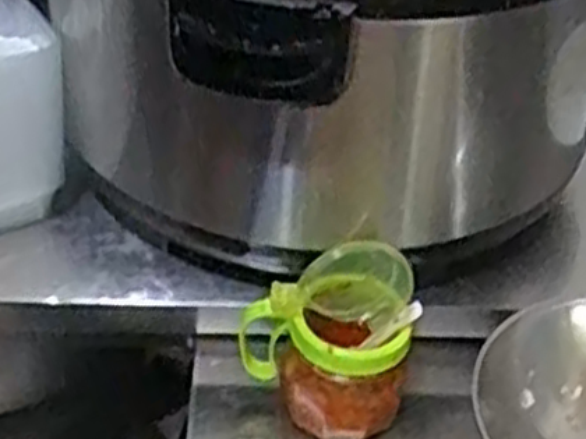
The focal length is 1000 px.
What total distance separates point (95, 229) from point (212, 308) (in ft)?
0.34

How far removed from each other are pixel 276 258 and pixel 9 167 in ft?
0.96

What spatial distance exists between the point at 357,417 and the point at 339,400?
29 millimetres

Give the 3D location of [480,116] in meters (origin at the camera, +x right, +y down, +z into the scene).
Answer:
(0.127, -0.070, 0.670)

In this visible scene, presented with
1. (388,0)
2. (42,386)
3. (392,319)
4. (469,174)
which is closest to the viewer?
(388,0)

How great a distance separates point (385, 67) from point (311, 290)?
0.15 metres

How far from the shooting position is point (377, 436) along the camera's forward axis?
2.439ft

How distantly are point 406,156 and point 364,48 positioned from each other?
3.93 inches

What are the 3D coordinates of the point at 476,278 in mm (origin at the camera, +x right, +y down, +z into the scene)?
(130, 42, 708)

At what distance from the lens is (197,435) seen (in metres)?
0.73

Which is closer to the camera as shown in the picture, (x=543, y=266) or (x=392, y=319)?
(x=392, y=319)

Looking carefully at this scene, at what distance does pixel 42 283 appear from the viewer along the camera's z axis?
72.4cm

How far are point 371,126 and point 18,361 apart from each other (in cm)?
34.5

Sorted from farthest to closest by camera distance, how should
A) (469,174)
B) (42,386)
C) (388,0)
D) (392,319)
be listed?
(42,386), (469,174), (392,319), (388,0)

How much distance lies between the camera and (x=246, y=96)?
0.65 m

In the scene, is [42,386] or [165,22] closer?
[165,22]

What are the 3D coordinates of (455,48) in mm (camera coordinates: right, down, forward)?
(105, -111, 640)

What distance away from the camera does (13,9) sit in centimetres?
76.1

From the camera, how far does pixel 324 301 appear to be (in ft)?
2.09

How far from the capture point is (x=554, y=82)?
0.68 m

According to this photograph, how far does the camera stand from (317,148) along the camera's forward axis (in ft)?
2.24

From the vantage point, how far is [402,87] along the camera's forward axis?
65.4cm

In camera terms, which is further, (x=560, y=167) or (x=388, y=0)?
(x=560, y=167)
